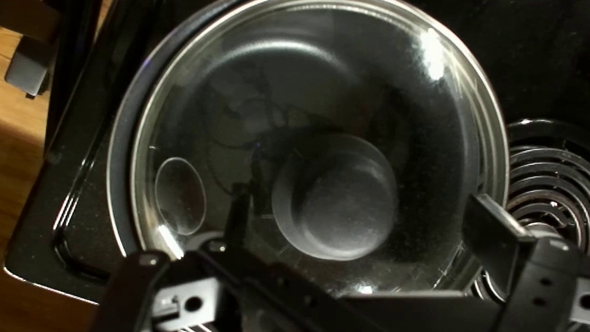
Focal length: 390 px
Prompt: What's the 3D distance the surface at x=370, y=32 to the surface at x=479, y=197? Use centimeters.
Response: approx 9.4 cm

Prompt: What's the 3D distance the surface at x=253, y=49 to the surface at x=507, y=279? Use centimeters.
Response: approx 14.2 cm

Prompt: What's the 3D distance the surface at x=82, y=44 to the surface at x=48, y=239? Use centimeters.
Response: approx 15.7 cm

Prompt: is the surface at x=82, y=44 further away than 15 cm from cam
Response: Yes.

